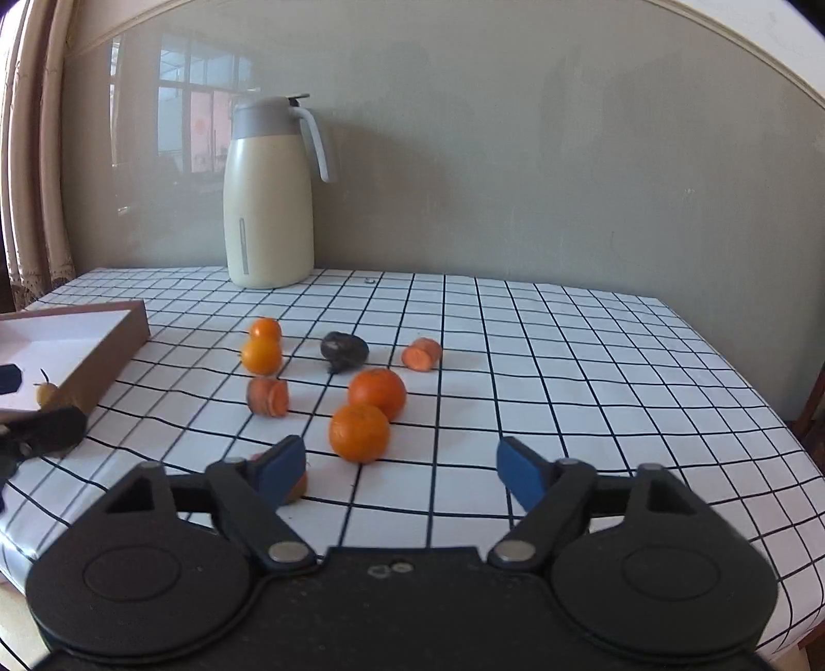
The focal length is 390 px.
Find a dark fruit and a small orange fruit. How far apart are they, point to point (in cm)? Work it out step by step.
Dark fruit: pixel (345, 350), depth: about 32.8 cm
Small orange fruit: pixel (262, 352), depth: about 31.7 cm
Offset across the image: about 7.2 cm
Depth offset = 32.8 - 31.7 = 1.1 cm
Total distance = sqrt(offset across the image^2 + depth offset^2) = sqrt(7.2^2 + 1.1^2) = 7.3 cm
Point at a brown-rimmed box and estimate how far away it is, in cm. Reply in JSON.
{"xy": [81, 346], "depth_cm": 34.7}
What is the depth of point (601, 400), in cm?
30.9
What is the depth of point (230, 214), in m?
0.47
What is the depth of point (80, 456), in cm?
21.2
